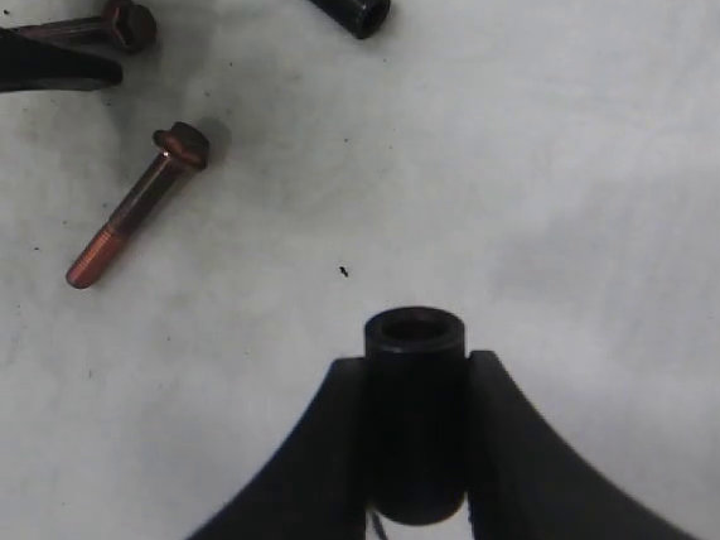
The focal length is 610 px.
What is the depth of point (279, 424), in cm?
21.8
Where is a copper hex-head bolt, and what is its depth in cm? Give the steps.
Location: (183, 145)
Edge pixels: (82, 252), (198, 131)
Apparent size = sqrt((198 - 82)^2 + (252 - 131)^2) = 168 px
Actual size ≈ 6.4 cm
Distance = focal length * actual size / apparent size = 610 * 6.4 / 168 = 23.2 cm
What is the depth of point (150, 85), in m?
0.23
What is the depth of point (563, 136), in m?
0.20
